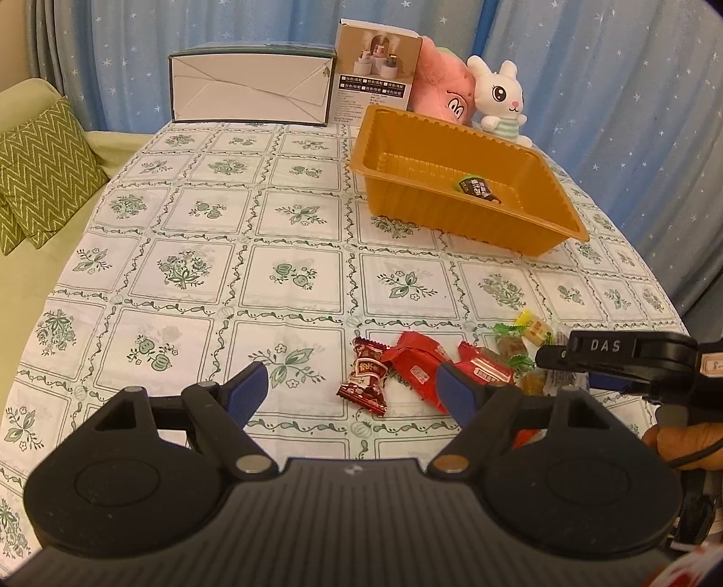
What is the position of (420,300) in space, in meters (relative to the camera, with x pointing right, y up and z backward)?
(0.058, -0.013, -0.285)

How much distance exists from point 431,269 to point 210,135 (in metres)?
0.380

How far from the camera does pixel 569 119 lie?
0.683m

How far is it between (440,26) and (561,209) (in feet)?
1.661

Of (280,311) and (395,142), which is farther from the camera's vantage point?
(395,142)

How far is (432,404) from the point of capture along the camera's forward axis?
0.219m

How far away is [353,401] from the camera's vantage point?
0.675 ft

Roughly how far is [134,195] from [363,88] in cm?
38.2

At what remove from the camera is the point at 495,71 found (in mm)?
602

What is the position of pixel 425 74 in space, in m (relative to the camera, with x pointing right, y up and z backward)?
(0.124, 0.358, -0.484)

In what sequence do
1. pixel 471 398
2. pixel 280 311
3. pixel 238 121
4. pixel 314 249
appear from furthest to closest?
1. pixel 238 121
2. pixel 314 249
3. pixel 280 311
4. pixel 471 398

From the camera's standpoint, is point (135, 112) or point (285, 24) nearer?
point (285, 24)

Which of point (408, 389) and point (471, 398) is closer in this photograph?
point (471, 398)

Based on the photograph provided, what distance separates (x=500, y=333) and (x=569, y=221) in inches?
7.15

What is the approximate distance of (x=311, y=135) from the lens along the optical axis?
476 millimetres

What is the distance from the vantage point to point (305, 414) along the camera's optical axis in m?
0.203

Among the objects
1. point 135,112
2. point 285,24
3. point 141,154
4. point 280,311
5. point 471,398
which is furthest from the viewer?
point 135,112

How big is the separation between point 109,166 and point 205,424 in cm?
117.4

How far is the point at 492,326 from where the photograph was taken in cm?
27.7

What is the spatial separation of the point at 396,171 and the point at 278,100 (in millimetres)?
233

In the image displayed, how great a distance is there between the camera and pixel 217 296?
253 millimetres

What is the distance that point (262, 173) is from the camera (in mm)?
377

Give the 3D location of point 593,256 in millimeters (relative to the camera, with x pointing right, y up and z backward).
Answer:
(340, 41, -389)
